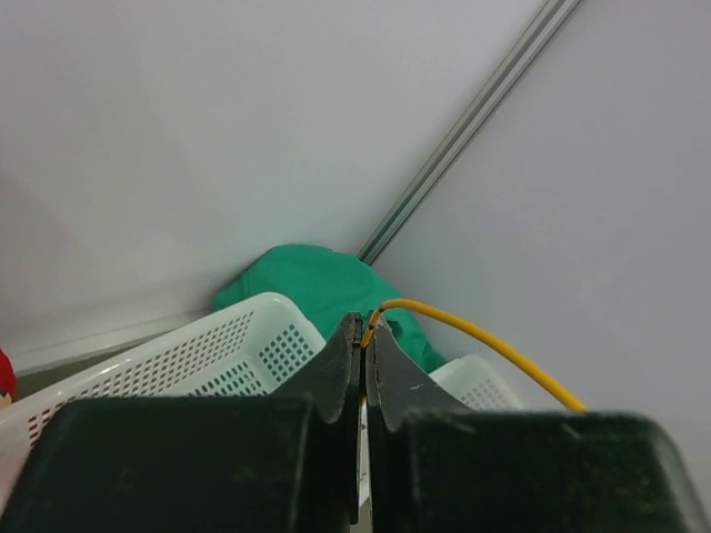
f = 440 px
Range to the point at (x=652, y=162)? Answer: Depth: 54.8 centimetres.
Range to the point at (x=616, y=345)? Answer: Depth: 61.5 centimetres.
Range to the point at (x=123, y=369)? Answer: Depth: 41.9 centimetres.
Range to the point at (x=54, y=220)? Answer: Depth: 40.2 centimetres.
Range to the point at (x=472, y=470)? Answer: Depth: 3.1 centimetres.
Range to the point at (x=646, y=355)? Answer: Depth: 59.3 centimetres.
